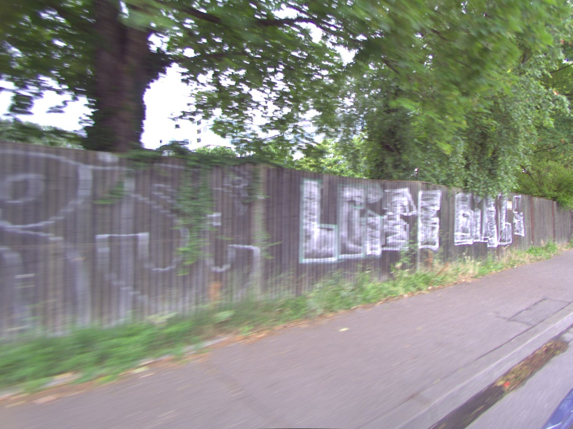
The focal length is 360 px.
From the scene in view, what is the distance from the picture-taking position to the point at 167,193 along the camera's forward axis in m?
4.22

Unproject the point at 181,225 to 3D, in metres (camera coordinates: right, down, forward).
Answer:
(-1.16, 0.12, 3.96)

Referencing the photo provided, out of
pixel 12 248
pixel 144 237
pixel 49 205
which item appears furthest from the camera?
pixel 144 237

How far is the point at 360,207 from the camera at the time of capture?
20.6 ft

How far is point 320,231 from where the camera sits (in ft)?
18.6

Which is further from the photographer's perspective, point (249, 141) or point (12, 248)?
point (249, 141)

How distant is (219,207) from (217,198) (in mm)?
113

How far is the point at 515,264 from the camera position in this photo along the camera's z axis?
30.4 ft

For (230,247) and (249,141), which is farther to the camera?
(249,141)

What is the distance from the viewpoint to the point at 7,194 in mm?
3336

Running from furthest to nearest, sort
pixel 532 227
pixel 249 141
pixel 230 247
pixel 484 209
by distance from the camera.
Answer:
pixel 532 227, pixel 484 209, pixel 249 141, pixel 230 247

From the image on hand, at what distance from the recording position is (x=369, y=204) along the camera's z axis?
6.39 metres

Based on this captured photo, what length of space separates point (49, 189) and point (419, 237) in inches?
252

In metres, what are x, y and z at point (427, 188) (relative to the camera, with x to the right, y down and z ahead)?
(3.04, -0.53, 7.56)

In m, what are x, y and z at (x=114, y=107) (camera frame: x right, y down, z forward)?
(-2.32, -1.39, 4.89)

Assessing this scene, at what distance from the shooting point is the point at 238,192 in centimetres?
473

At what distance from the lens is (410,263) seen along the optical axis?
704 cm

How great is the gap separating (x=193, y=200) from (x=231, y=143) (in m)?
2.18

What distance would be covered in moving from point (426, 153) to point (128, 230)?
625cm

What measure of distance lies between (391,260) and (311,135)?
2820 mm

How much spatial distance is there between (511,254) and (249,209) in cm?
867

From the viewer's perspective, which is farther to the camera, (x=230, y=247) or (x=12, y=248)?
(x=230, y=247)

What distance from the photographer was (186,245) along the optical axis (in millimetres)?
3882
